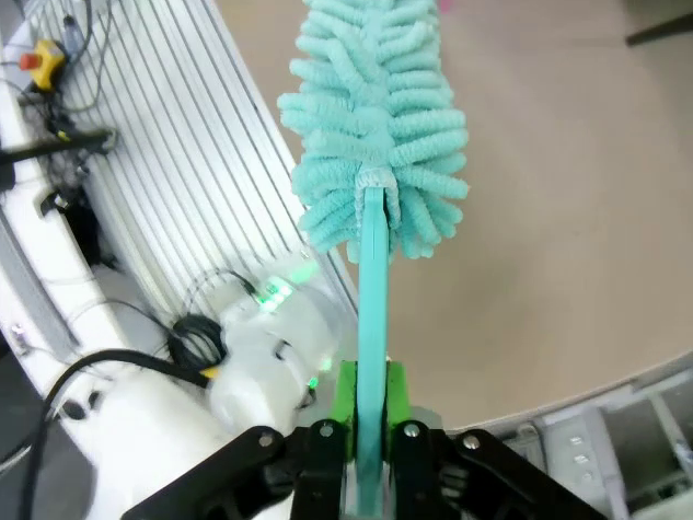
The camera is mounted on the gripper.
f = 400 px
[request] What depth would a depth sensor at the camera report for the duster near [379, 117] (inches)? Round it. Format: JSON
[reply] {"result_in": 5}
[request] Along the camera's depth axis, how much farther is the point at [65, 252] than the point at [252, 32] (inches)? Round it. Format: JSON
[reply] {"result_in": 10}
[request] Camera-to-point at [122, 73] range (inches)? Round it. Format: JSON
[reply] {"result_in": 23}
